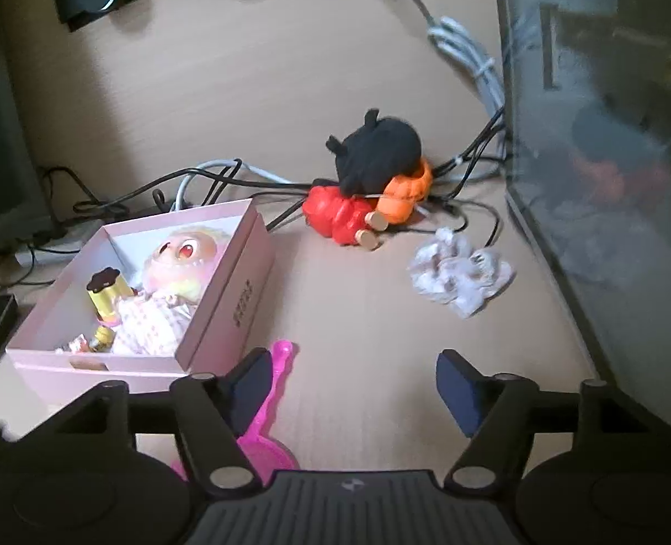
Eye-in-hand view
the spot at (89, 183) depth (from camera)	521 mm
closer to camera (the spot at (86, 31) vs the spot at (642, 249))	The spot at (642, 249)
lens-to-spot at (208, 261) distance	323 mm
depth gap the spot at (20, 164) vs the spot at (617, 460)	314 mm
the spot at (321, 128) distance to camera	450 mm
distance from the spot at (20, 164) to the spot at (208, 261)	292 mm
